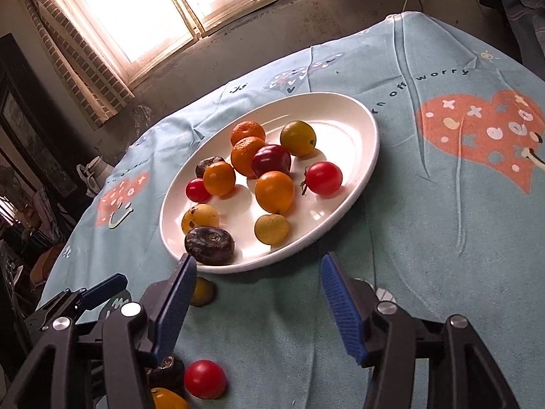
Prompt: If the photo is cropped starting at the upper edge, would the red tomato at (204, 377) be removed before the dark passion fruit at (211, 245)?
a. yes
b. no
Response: b

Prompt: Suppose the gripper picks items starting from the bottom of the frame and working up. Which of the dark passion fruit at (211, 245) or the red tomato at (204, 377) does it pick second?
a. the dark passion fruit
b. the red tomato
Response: a

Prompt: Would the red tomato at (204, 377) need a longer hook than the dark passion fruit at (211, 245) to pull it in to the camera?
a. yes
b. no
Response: b

